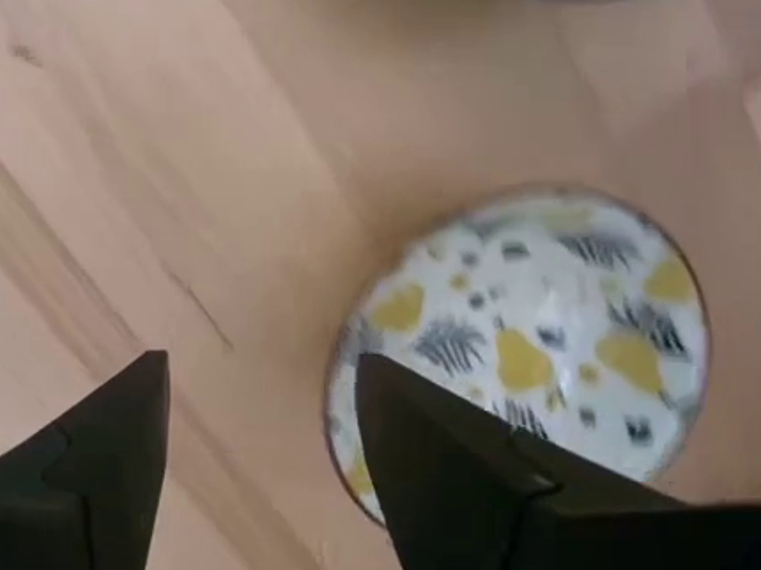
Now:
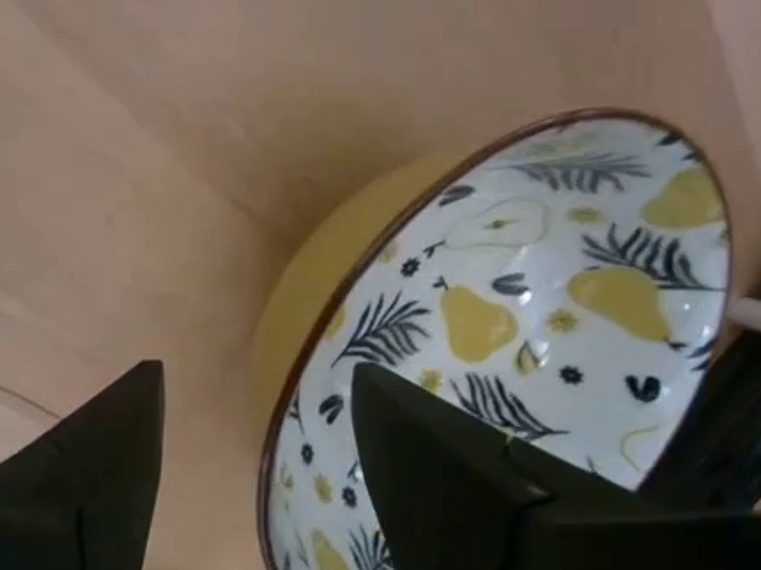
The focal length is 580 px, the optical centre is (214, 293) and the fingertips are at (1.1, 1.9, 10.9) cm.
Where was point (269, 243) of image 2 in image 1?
[372, 246]
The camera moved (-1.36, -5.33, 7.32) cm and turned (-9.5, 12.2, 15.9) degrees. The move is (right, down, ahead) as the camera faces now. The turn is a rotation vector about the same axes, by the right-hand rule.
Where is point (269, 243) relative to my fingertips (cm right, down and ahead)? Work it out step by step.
Match in image 1: (372, 246)
Lens distortion: small
With the camera's turn undone = (372, 246) rotated by (9.5, -12.2, -15.9) degrees = (217, 126)
Disparity in y = 126 - 243 = -117 px
Pixels from centre = 126 - 293 = -167 px
Depth = (focal length * move down - pixels from centre * move ahead) / disparity = (580 * (-5.33) - (-167) * 7.32) / (-117) = (-3091.4 - (-1222.44)) / (-117) = -1868.96 / (-117) = 16.0 cm
Right of the camera = (x - centre x) * depth / focal length = (269 - 214) * 16.0 / 580 = 1.5 cm
Down from the camera = (y - centre y) * depth / focal length = (243 - 293) * 16.0 / 580 = -1.4 cm
From the fingertips = (right, down, depth) - fingertips = (1.5, -1.4, 16.0) - (1.1, 1.9, 10.9) = (0.4, -3.3, 5.1) cm
Would the fingertips close on that exact spot? no
